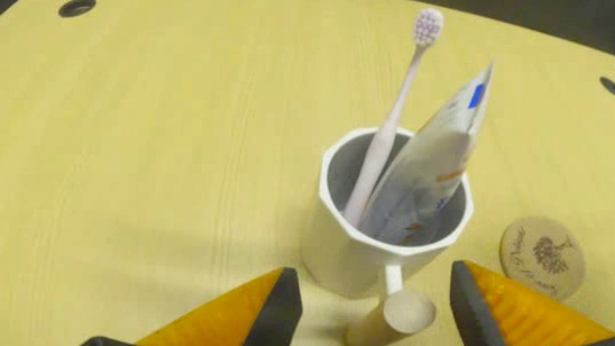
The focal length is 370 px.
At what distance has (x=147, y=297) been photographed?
235mm

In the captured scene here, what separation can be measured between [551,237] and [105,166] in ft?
1.38

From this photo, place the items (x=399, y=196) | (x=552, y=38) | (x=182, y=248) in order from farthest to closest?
1. (x=552, y=38)
2. (x=182, y=248)
3. (x=399, y=196)

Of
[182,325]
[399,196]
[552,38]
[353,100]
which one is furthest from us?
[552,38]

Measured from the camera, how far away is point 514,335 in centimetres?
8.7

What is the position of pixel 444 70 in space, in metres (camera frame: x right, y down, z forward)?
(0.182, -0.153, 0.444)

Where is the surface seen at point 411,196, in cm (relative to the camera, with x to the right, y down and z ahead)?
(5.0, 1.4, 17.3)

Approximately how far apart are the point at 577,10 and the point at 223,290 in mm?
775

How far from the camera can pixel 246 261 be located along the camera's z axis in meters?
0.27

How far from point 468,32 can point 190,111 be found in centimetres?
46.8

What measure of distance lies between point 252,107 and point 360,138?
0.19m

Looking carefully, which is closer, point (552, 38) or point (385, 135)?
point (385, 135)

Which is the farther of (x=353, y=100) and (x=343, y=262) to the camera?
(x=353, y=100)

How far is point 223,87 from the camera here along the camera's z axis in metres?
0.37

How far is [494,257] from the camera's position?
290mm

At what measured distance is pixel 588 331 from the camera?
0.252 ft

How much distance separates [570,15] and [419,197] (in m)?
0.67

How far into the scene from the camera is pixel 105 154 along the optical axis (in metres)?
0.30

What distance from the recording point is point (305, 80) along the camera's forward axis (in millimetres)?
393

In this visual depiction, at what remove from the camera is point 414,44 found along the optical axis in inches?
18.61

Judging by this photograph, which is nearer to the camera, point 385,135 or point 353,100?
point 385,135

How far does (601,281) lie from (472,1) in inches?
21.77

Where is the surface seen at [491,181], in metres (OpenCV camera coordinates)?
(0.187, 0.015, 0.342)
